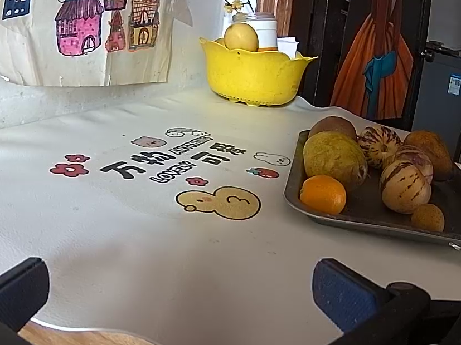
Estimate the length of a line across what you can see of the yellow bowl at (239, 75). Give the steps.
True span ~ 16.4 cm
Edge pixels: (207, 68), (299, 83)
Apparent span = sqrt((299 - 207)**2 + (83 - 68)**2) = 93 px
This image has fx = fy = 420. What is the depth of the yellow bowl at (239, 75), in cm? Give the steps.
Distance from the camera = focal length * true span / apparent span = 420 * 16.4 / 93 = 74.1 cm
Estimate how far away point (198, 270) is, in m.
0.217
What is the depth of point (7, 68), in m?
0.377
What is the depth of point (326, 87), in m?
1.067
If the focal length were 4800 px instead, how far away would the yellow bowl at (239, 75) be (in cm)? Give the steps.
Distance from the camera = focal length * true span / apparent span = 4800 * 16.4 / 93 = 846.5 cm
